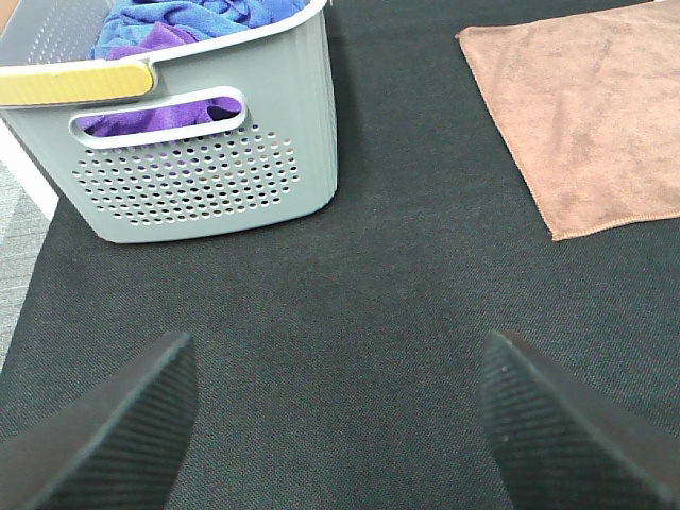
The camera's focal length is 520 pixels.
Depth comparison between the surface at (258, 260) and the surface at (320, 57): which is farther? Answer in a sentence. Between the surface at (258, 260) and the surface at (320, 57), the greater distance from the camera belongs to the surface at (258, 260).
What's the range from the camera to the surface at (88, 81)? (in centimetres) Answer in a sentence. The z-distance from the camera to the surface at (88, 81) is 31.2 cm.
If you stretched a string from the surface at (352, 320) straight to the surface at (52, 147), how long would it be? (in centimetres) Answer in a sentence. As the crow flies, the surface at (352, 320) to the surface at (52, 147) is 24.6 cm.
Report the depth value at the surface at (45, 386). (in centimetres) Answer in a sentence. The distance between the camera and the surface at (45, 386) comes out to 39.7 cm.
